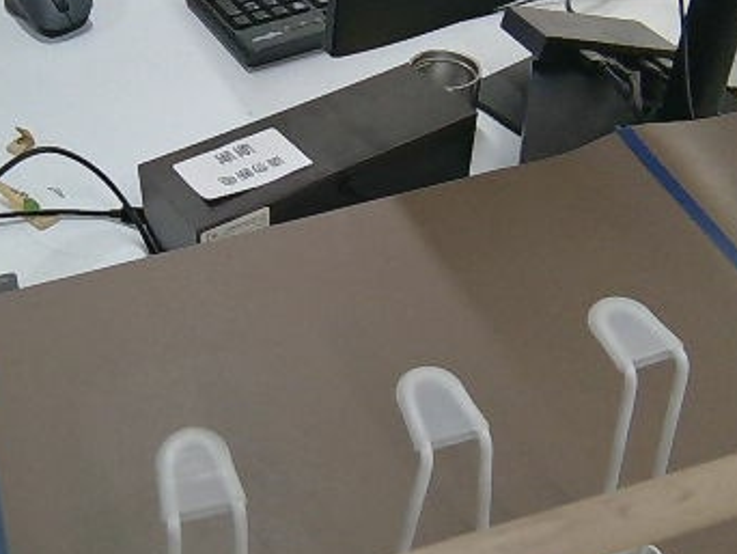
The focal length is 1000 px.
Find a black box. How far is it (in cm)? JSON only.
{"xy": [388, 134], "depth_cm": 68.1}
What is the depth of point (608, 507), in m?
0.222
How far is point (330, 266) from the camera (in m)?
0.531
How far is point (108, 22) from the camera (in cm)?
92.4
